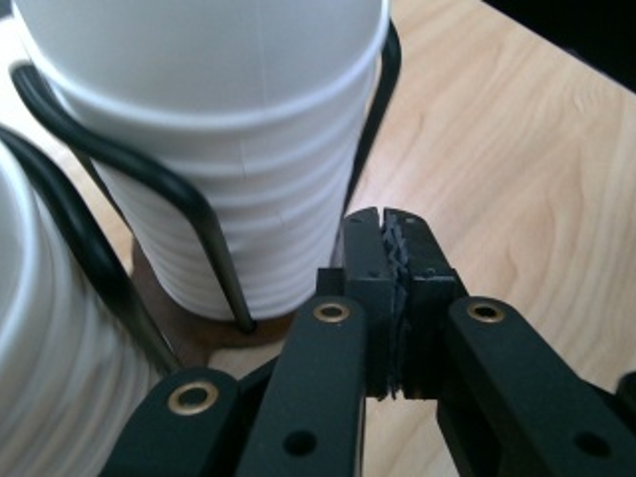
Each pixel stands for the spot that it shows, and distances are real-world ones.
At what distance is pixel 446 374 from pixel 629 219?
0.26 m

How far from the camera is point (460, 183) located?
266mm

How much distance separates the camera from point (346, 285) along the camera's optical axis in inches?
3.17

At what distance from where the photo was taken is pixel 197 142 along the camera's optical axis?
95mm

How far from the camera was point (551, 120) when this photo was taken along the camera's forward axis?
301mm

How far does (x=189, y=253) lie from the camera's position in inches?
5.61

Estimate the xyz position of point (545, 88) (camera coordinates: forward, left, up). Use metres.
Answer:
(0.317, -0.172, 0.114)

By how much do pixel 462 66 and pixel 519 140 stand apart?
7.6 cm

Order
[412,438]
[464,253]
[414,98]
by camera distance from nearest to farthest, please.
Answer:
1. [412,438]
2. [464,253]
3. [414,98]

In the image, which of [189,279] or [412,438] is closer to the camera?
[189,279]

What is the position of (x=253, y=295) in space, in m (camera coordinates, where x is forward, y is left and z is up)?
(0.178, 0.026, -0.023)

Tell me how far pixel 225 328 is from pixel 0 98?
8.06 inches

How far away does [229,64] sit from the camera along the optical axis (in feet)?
0.27

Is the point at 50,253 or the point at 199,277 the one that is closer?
the point at 50,253

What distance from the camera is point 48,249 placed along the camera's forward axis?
3.03 inches

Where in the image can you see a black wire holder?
[165, 189]

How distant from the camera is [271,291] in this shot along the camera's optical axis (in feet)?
0.59

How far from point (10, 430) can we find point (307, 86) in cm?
8.5
